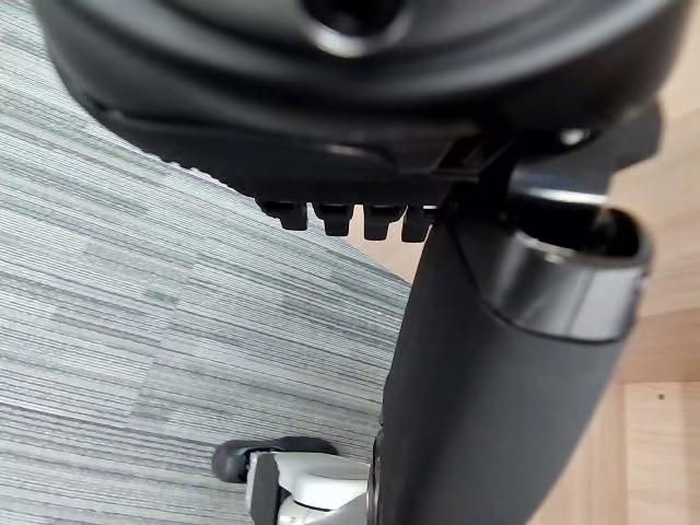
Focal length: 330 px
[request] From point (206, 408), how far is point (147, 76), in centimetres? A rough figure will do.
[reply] About 56 centimetres.
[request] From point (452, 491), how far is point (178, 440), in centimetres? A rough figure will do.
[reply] About 55 centimetres.
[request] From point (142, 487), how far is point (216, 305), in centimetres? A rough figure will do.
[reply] About 27 centimetres.
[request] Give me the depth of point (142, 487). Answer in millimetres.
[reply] About 455 millimetres.
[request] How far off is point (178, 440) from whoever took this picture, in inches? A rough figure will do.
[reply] About 19 inches.
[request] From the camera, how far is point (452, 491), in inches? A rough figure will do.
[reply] About 2 inches.
